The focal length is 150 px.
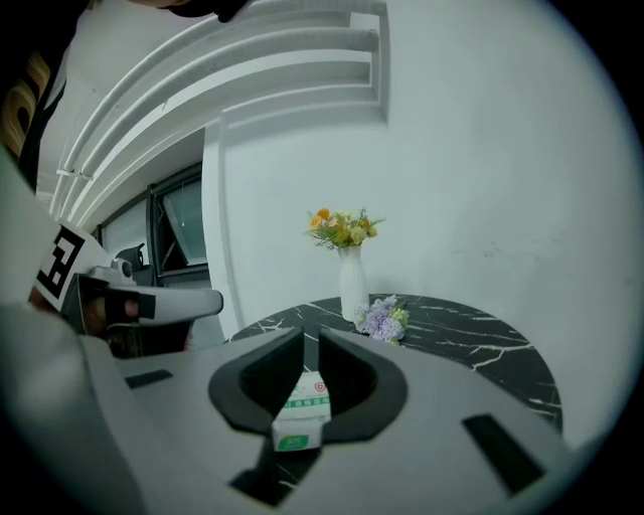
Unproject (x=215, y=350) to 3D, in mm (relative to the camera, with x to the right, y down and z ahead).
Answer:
(-49, 46, 60)

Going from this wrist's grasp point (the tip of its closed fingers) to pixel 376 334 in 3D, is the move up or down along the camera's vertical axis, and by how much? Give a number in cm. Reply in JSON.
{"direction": "down", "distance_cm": 12.5}

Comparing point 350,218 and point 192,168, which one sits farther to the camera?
point 192,168

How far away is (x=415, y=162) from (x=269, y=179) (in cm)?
69.3

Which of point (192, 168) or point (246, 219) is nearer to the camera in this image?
point (246, 219)

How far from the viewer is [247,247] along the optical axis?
2.354ft

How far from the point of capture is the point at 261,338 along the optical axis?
0.085 meters

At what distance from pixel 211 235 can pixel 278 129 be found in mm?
666

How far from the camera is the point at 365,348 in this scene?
7.7cm

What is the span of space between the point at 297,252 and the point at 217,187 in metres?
0.532

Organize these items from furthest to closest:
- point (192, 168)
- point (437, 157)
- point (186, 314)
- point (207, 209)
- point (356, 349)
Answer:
point (192, 168)
point (207, 209)
point (437, 157)
point (186, 314)
point (356, 349)

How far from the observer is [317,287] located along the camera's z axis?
72.3 cm

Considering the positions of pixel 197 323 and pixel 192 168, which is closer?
pixel 192 168

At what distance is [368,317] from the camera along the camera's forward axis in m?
0.355

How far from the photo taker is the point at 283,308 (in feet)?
2.403

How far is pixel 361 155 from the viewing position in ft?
2.211

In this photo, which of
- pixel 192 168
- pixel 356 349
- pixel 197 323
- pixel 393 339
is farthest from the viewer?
pixel 197 323

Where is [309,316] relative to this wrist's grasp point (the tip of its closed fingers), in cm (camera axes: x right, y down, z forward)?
(-1.7, 17.2, 44.4)

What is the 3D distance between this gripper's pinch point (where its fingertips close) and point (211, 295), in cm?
9.7

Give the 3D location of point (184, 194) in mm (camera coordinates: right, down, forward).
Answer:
(-1204, -572, 1083)

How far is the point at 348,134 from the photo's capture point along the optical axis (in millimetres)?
667

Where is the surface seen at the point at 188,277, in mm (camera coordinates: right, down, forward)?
(-1069, 171, 1057)

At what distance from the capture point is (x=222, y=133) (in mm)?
653

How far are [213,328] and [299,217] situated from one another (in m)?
1.224

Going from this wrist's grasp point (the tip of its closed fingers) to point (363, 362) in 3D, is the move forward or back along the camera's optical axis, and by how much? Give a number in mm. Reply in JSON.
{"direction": "back", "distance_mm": 43}

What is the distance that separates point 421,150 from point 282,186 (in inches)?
25.45

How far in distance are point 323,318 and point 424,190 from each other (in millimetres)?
663
